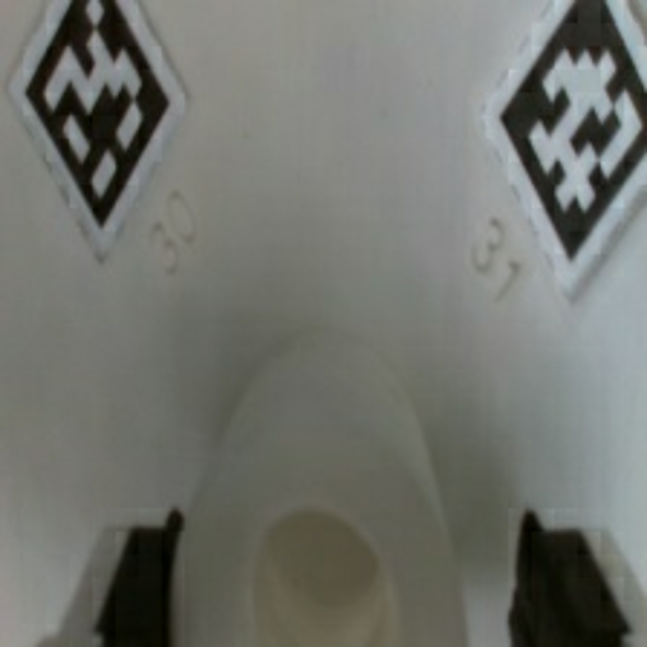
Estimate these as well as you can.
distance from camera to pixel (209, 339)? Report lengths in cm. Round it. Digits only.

9

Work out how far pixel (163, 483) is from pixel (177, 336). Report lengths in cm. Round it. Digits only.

2

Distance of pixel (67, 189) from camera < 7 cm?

no

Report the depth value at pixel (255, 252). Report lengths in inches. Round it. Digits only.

3

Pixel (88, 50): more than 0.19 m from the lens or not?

no

